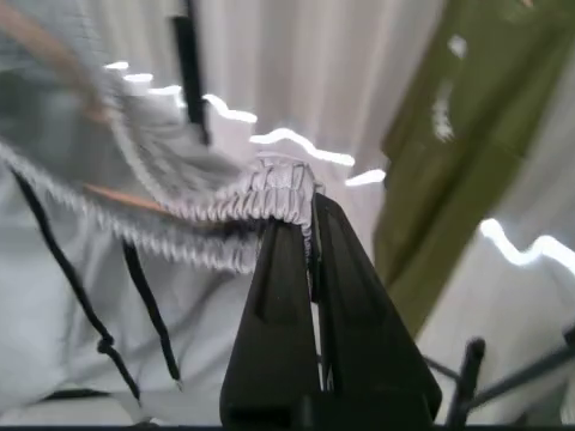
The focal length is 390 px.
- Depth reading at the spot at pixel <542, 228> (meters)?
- Approx. 1.2 m.
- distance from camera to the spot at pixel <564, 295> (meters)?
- Approx. 1.2 m.
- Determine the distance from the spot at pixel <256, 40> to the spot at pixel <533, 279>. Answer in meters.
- Approx. 1.2 m.
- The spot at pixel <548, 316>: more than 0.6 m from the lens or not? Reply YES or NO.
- YES.
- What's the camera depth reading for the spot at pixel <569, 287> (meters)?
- Approx. 1.3 m.
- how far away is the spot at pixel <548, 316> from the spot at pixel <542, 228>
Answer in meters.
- Approx. 0.3 m.
